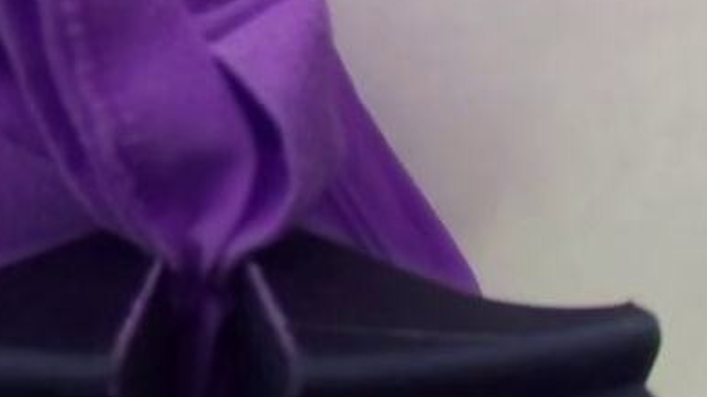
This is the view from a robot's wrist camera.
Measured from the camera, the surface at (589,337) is 4.7cm away.
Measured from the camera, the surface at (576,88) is 14.5cm away.
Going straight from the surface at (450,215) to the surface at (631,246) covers 5.2cm.
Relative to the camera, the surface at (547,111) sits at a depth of 14.5cm.
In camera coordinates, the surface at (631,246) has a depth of 15.3cm.
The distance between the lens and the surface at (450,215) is 14.6cm.
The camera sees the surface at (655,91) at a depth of 14.8cm.
